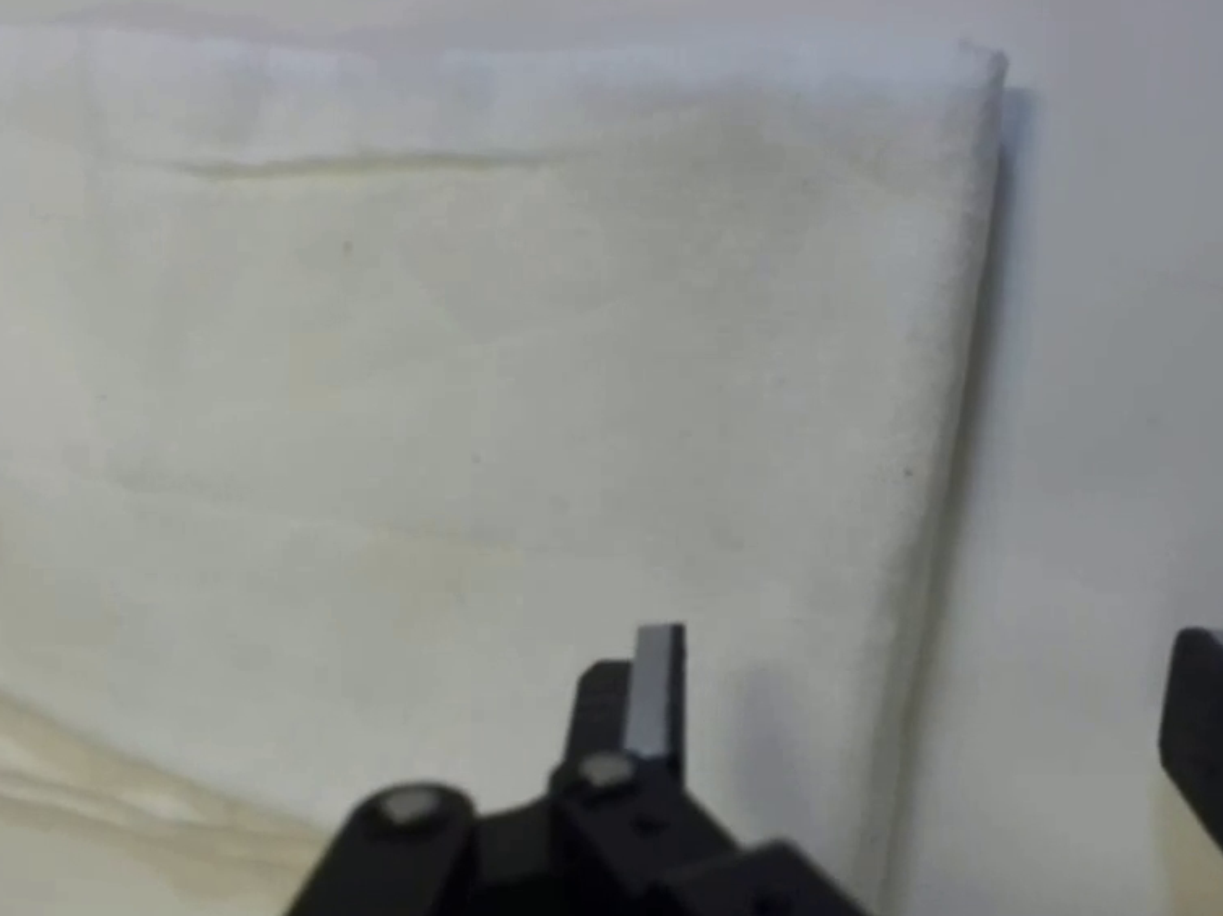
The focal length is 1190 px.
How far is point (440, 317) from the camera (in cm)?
20.8
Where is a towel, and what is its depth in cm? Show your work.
Position in the image: (268, 380)
Edge pixels: (282, 833), (343, 49)
Apparent size = √((343 − 282)² + (833 − 49)²) = 786 px
Real size ≈ 14.9 cm
Distance = focal length × real size / apparent size = 1190 × 14.9 / 786 = 22.6 cm
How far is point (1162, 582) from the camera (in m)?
0.164
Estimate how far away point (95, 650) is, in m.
0.255
